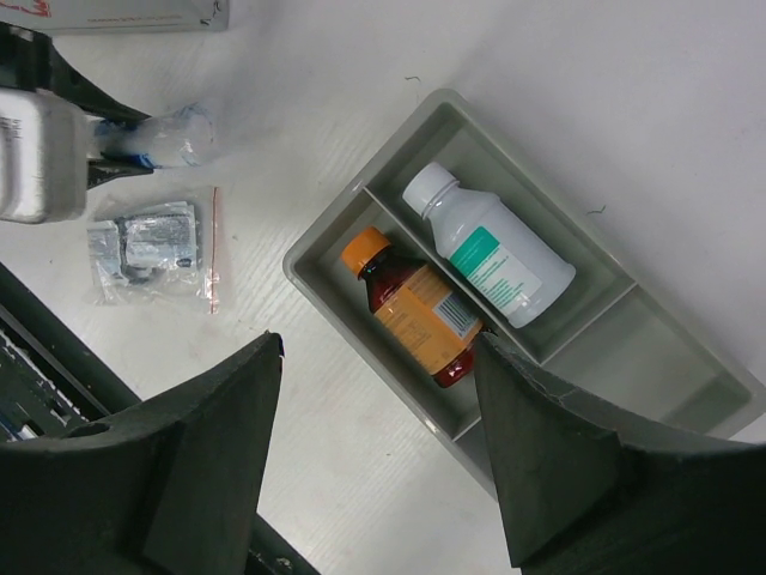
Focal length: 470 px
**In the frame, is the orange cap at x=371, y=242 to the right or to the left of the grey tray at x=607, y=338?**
Left.

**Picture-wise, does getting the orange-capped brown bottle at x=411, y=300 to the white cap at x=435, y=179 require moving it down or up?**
Up.

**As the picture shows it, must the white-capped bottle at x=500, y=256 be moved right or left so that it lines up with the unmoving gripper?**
Left.

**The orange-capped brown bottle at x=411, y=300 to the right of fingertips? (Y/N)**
Y.

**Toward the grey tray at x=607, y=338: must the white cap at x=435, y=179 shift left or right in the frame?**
Right.

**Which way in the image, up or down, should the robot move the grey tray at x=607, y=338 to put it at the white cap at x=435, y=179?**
Up.

